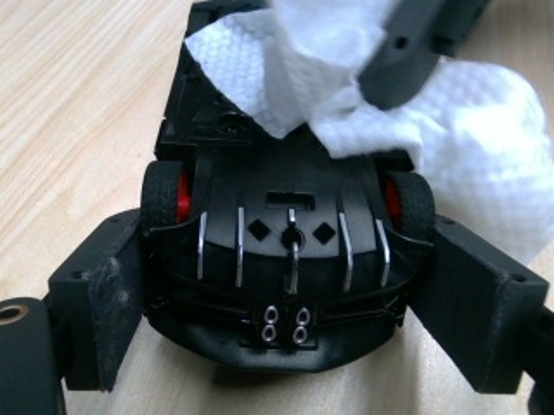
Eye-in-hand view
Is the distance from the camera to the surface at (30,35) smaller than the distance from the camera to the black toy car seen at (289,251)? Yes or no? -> no
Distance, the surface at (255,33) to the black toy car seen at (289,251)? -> 2.7 in
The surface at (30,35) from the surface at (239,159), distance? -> 7.5 in
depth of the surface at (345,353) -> 3.2 in
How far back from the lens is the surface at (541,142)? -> 3.6 in
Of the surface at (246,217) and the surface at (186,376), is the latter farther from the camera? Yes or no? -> yes
